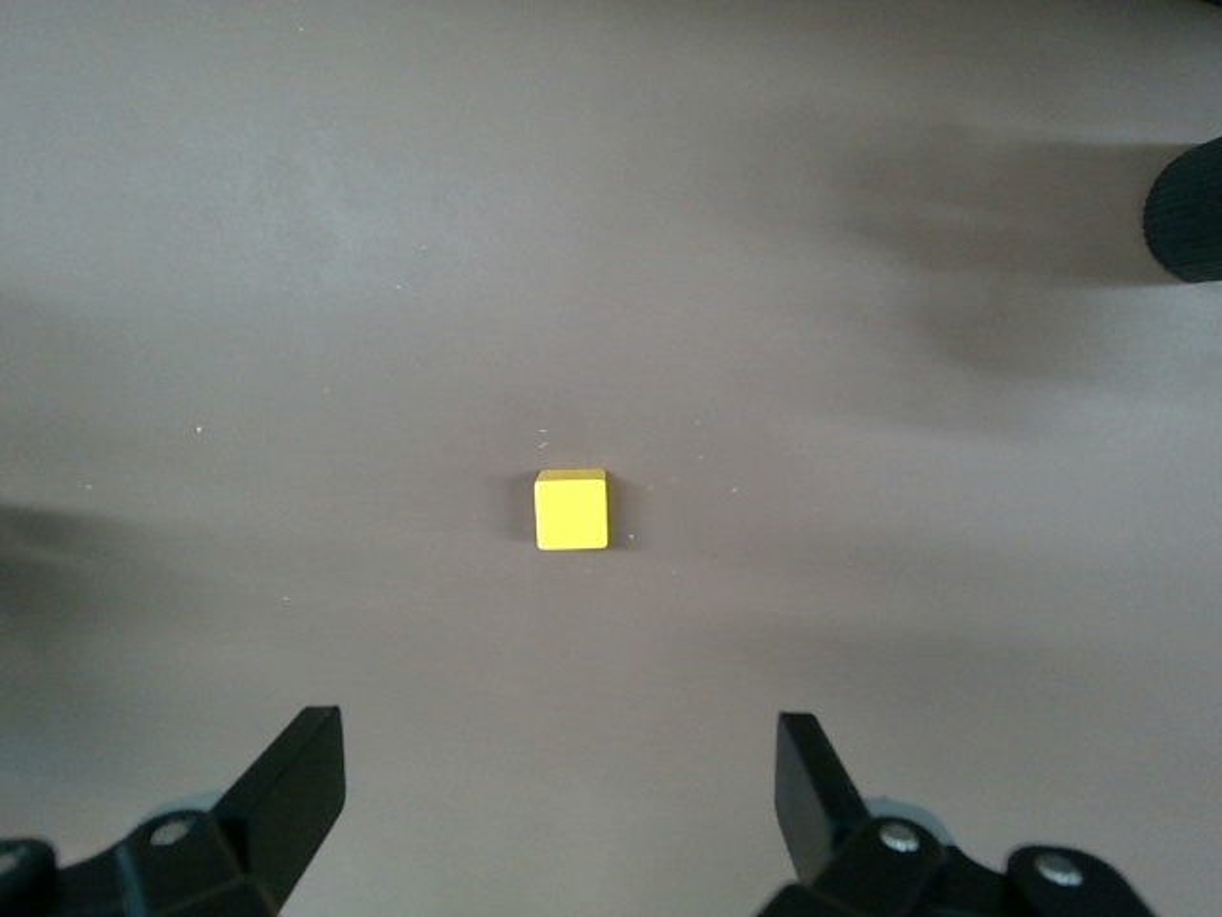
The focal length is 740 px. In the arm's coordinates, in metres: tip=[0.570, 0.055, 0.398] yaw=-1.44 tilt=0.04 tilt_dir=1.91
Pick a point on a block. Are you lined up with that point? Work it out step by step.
Block: at (573, 511)
Going straight down, the gripper lands at: (616, 474)
Error right in the image ~ -0.029 m
Error up in the image ~ -0.017 m
Image right, in the arm's axes = (cos(yaw), sin(yaw)) = (cos(-1.44), sin(-1.44)) = (0.130, -0.991)
Image up, in the arm's axes = (-sin(yaw), cos(yaw)) = (0.991, 0.130)
Move = error right * image right + error up * image up = -0.029 * (0.130, -0.991) + (-0.017) * (0.991, 0.130) = (-0.021, 0.027) m
Target = tip + move = (0.570, 0.055) + (-0.021, 0.027) = (0.549, 0.082) m
Distance to move = sqrt((-0.021)**2 + 0.027**2) = 0.034 m
Lined up (within 0.02 m)? 0.034 >= 0.02, so no
